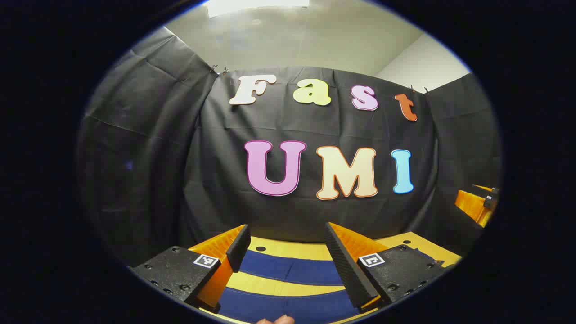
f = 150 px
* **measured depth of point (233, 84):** 33.4 inches
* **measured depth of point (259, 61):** 59.8 inches
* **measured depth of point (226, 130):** 30.6 inches
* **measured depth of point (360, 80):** 32.5 inches
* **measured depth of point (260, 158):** 29.2 inches
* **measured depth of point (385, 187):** 27.2 inches
